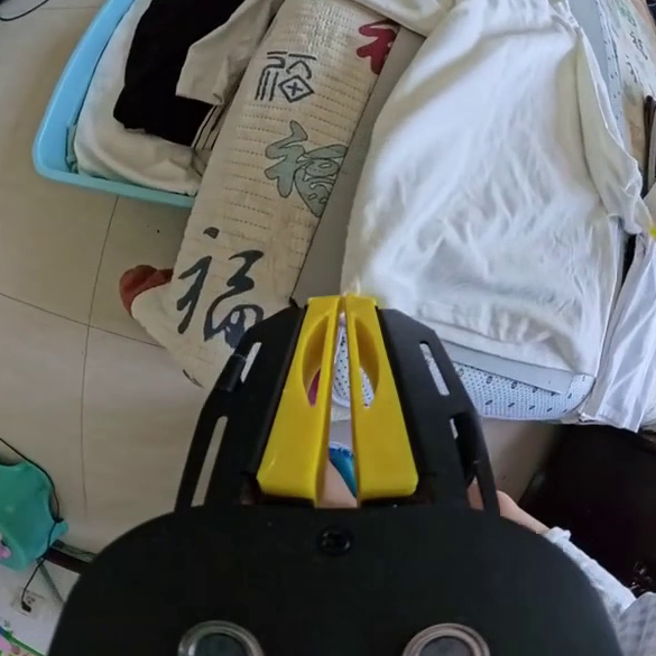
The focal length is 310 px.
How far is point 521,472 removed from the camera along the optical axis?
116.0 cm

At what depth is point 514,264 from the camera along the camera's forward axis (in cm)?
31.1

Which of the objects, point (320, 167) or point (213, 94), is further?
point (213, 94)

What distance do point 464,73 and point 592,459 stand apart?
1.367 m

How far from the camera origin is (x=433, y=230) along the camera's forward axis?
0.280 m

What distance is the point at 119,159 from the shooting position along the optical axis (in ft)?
1.288

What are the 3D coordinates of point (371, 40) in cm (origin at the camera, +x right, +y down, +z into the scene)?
(4.4, -30.4, 24.5)

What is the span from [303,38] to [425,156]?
0.599 ft

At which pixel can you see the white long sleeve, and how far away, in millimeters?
(484,171), 287 millimeters

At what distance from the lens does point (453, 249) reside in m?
0.290

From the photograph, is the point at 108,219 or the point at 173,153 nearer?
the point at 173,153

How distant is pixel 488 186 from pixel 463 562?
0.346m

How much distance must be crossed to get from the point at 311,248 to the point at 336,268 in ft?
0.092

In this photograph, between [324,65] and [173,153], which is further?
[173,153]

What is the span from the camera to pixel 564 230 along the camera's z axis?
1.071 ft

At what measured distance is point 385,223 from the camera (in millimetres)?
263

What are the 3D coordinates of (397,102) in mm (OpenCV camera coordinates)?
(65, -214, 247)

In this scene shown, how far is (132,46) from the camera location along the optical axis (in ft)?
1.100
